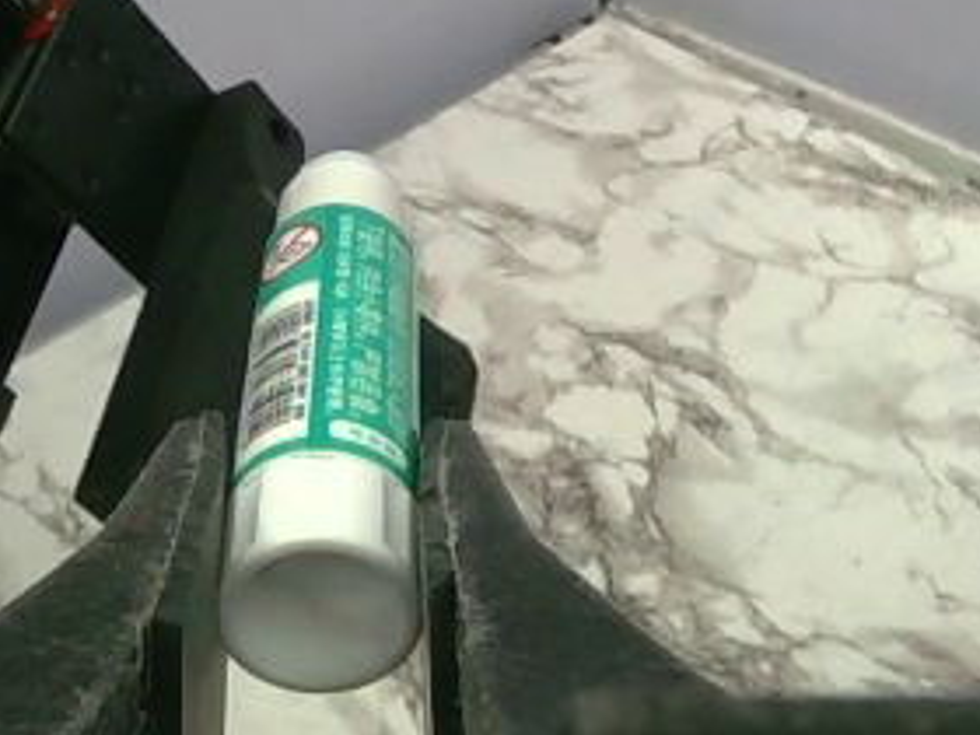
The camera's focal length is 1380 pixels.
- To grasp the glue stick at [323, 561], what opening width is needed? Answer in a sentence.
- The glue stick at [323, 561] is roughly 18 mm across.
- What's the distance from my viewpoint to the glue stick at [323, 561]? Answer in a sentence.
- Seen from the camera, the glue stick at [323, 561] lies at a depth of 122 mm.
